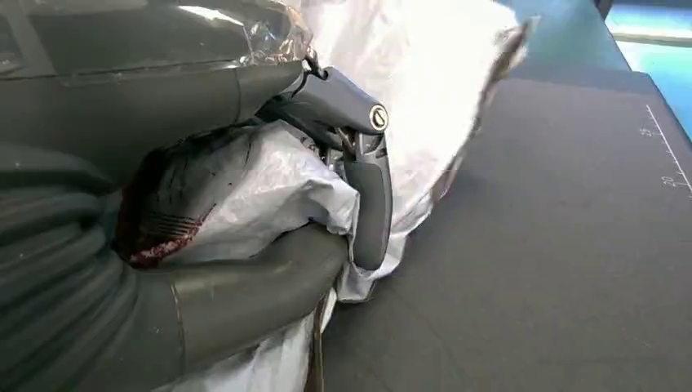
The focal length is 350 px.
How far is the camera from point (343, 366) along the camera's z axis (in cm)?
11.8

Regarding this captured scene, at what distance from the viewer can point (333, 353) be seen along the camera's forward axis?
12.1cm

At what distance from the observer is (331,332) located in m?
0.126

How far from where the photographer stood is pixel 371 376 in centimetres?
11.7

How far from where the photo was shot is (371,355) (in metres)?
0.123

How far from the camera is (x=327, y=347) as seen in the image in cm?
12.2

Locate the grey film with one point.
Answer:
(270, 184)

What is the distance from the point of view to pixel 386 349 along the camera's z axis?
125 millimetres
